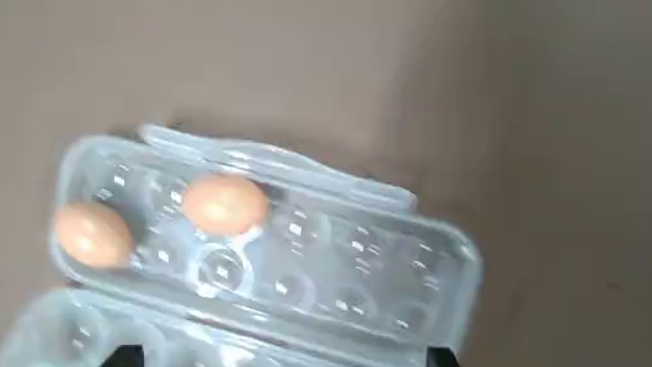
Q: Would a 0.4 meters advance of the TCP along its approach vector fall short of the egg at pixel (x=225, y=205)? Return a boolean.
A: false
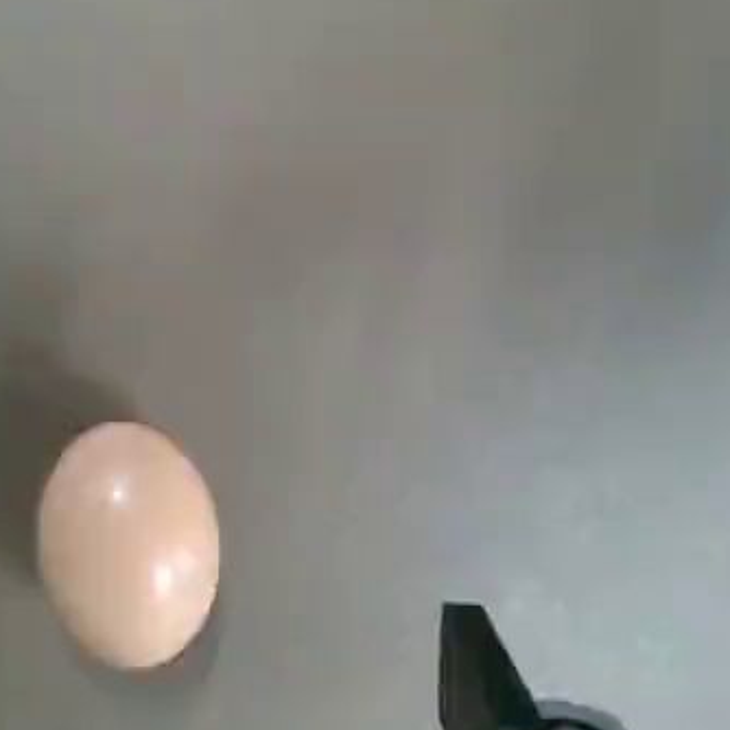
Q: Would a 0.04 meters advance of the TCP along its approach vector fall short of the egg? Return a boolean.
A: false
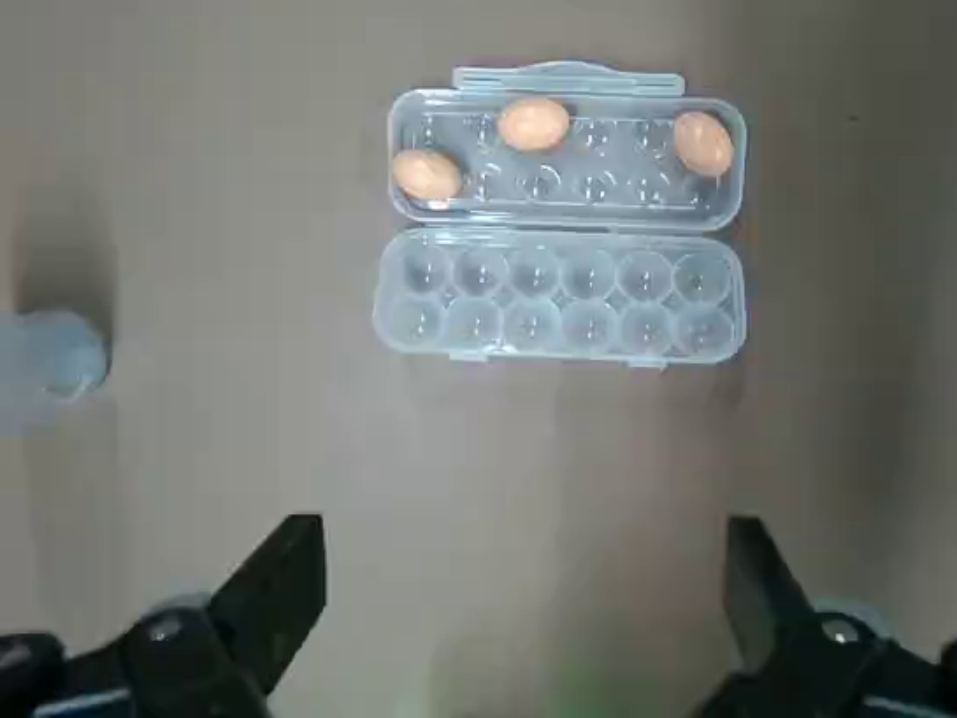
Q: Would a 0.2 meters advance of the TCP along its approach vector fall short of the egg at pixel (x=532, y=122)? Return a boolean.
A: true
